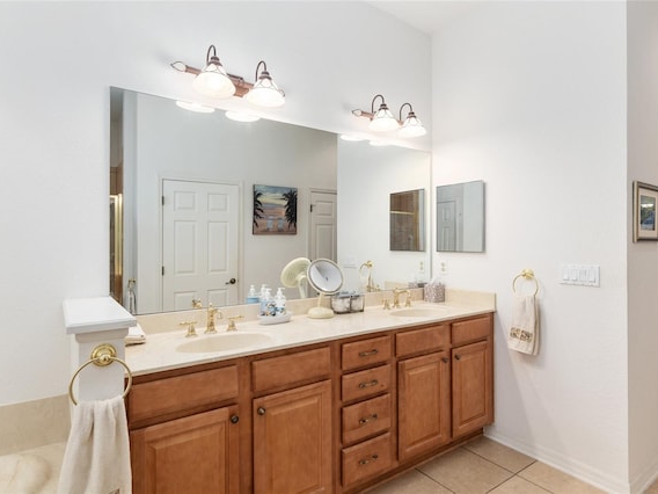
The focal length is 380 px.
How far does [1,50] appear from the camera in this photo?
163cm

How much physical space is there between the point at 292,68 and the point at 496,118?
1436 mm

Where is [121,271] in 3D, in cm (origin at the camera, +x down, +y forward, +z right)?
(12, 190, -101)

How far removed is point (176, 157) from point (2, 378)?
1220 millimetres

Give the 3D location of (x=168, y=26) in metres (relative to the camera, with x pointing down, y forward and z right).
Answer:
(-1.13, 2.00, -0.82)

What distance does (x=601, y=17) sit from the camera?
2.11 m

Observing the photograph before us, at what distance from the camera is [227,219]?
2198mm

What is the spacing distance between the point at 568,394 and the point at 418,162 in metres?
1.90

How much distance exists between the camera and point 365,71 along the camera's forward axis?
109 inches

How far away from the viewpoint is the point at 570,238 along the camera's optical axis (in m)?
2.24

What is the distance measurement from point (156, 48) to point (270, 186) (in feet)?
2.95

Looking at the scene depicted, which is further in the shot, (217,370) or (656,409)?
(656,409)

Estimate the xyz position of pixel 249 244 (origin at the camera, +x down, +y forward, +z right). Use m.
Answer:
(-0.02, 2.27, -0.46)

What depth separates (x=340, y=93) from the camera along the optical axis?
263 cm

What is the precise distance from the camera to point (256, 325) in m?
2.17

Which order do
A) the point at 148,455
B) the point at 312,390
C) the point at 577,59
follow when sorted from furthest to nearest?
the point at 577,59
the point at 312,390
the point at 148,455

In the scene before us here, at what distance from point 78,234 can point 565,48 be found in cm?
286

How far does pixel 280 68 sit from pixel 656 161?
2342 mm

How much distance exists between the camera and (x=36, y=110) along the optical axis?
1693mm

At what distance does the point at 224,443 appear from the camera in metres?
1.59

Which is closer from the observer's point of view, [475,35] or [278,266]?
[278,266]

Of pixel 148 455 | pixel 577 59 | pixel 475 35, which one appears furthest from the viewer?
pixel 475 35
